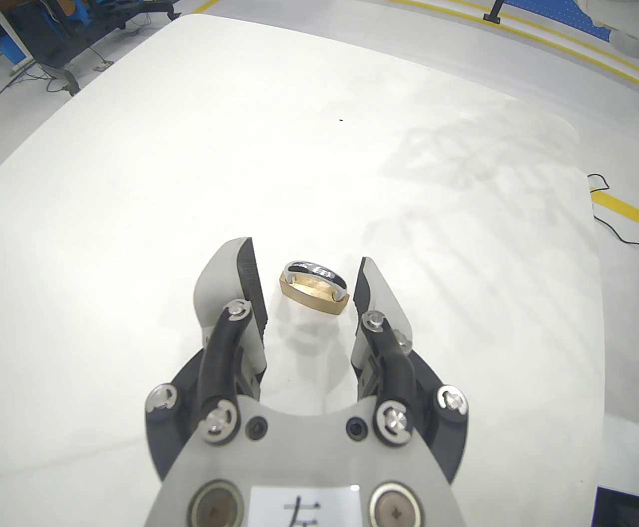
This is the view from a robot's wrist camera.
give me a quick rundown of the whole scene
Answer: A two-finger gripper reaches over a mostly bare white table, with a small gold and silver metal item that looks like a padlock near its fingertips. Around the table there's a grey floor with yellow lines, some black cables and dark equipment at the upper left.
I'd like the distance from the camera to point (436, 259).
Answer: Roughly 191 mm.
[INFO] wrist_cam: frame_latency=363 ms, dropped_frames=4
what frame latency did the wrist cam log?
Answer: 363 ms
Now find how far point (353, 80) is from the white table at (199, 148).
Answer: Estimated: 198 mm.
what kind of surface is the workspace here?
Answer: It's a plain white tabletop with rounded corners.
Which of these two is further from the camera: point (86, 232), point (479, 151)?
Answer: Probably point (479, 151).
How far away does the white table at (199, 148) sit from the point where this was shot?
Answer: 229 mm from the camera.
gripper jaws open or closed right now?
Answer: Open
